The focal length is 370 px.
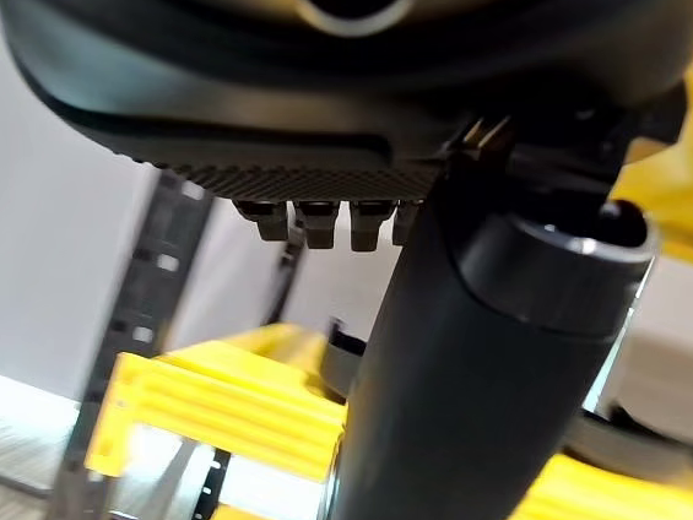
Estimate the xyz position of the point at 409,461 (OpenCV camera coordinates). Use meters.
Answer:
(0.011, 0.035, 0.063)

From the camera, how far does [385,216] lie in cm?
12.9

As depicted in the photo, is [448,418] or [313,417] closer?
[448,418]

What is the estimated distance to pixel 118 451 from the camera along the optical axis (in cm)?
26.4

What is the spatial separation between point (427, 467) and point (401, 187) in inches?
2.19

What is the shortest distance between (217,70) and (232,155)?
18 millimetres

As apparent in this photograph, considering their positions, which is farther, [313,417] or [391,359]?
[313,417]

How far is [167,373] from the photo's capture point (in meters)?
0.26

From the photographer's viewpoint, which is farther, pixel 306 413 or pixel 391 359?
pixel 306 413

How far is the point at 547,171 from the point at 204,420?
0.910ft

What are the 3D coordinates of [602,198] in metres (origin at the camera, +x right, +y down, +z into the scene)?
(0.033, -0.008, 0.048)

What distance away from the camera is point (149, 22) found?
41 mm

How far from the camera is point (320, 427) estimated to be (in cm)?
25.3

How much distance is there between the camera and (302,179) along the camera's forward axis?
0.09 meters

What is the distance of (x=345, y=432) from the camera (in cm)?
8.0

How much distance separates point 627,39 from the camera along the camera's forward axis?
0.134ft

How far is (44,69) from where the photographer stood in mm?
49

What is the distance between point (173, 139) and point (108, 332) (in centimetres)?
27.7

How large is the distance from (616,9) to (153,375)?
300 mm

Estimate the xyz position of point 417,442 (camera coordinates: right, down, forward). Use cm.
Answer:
(1.2, 3.0, 6.1)
